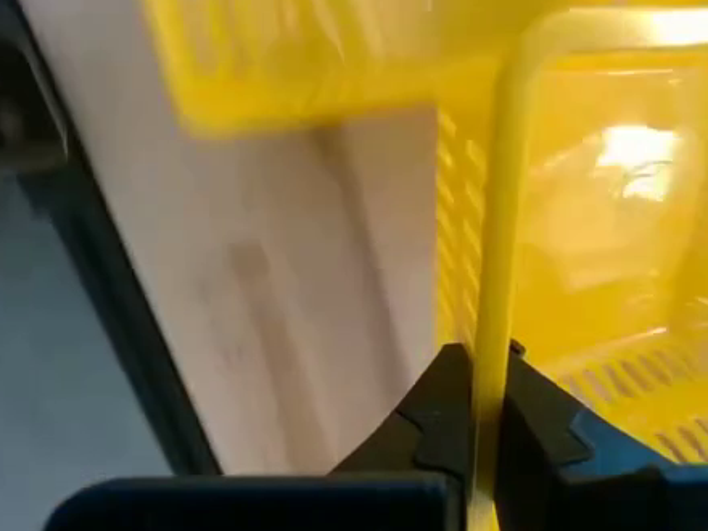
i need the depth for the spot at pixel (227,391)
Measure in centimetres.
Estimated at 23.6 centimetres.
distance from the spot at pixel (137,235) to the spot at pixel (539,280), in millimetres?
Around 157 millimetres.
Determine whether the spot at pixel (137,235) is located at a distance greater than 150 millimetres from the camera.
yes
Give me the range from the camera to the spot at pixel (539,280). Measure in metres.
Looks like 0.191 metres.
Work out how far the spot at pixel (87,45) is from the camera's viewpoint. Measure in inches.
The spot at pixel (87,45) sits about 7.7 inches away.
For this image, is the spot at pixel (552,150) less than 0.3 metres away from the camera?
yes
